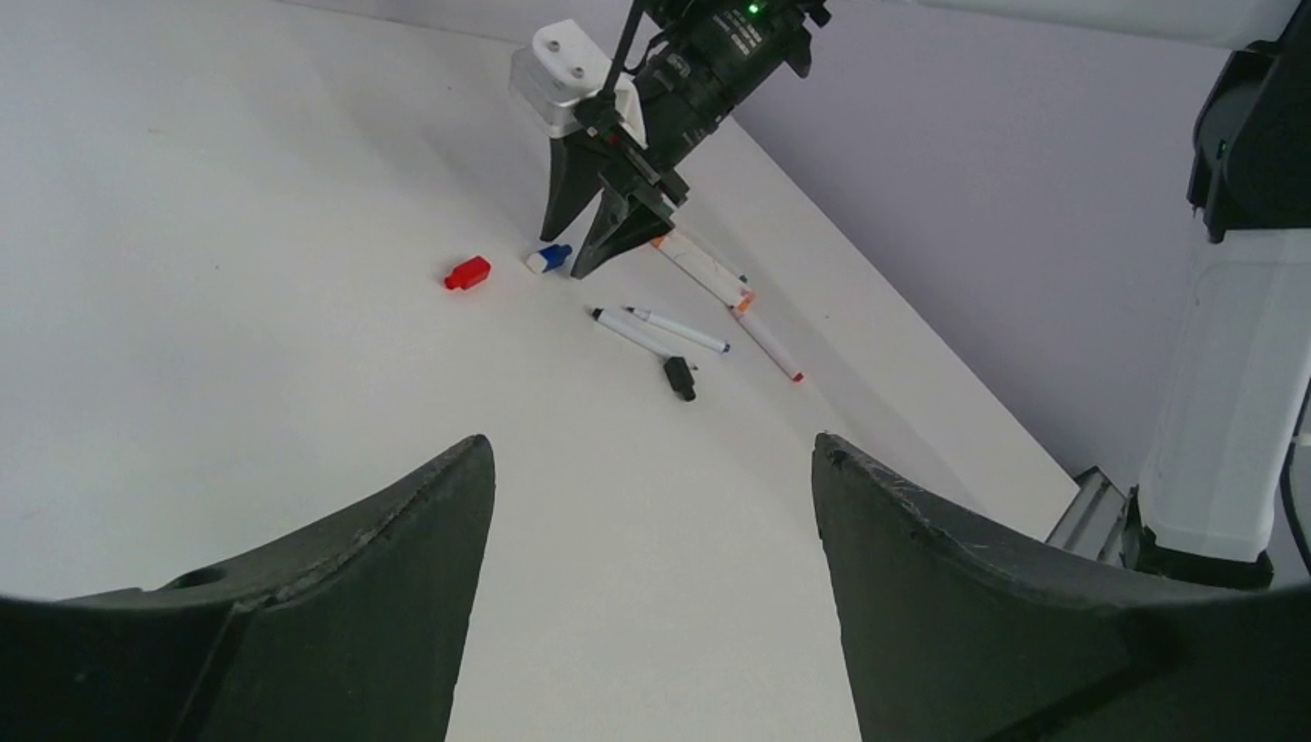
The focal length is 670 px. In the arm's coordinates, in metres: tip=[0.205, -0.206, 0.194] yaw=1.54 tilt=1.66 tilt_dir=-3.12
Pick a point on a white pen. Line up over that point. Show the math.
White pen: pixel (767, 340)
Spot straight below the gripper: (434, 714)
Offset right in the picture ≈ 0.203 m
Offset up in the picture ≈ 0.326 m
Picture right, in the arm's axes = (cos(yaw), sin(yaw)) = (cos(1.54), sin(1.54)) = (0.031, 1.000)
Picture up, in the arm's axes = (-sin(yaw), cos(yaw)) = (-1.000, 0.031)
Move = offset right × picture right + offset up × picture up = 0.203 × (0.031, 1.000) + 0.326 × (-1.000, 0.031) = (-0.320, 0.213) m
Target = tip + move = (0.205, -0.206) + (-0.320, 0.213) = (-0.115, 0.007) m
Length of the move = √((-0.320)² + 0.213²) = 0.384 m
Lined up before the move (within 0.02 m)? 0.384 ≥ 0.02, so no
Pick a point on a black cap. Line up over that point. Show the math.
Black cap: pixel (676, 367)
Spot straight below the gripper: (434, 714)
Offset right in the picture ≈ 0.111 m
Offset up in the picture ≈ 0.245 m
Picture right, in the arm's axes = (cos(yaw), sin(yaw)) = (cos(1.54), sin(1.54)) = (0.031, 1.000)
Picture up, in the arm's axes = (-sin(yaw), cos(yaw)) = (-1.000, 0.031)
Move = offset right × picture right + offset up × picture up = 0.111 × (0.031, 1.000) + 0.245 × (-1.000, 0.031) = (-0.242, 0.119) m
Target = tip + move = (0.205, -0.206) + (-0.242, 0.119) = (-0.037, -0.087) m
Length of the move = √((-0.242)² + 0.119²) = 0.270 m
Lined up before the move (within 0.02 m)? 0.270 ≥ 0.02, so no
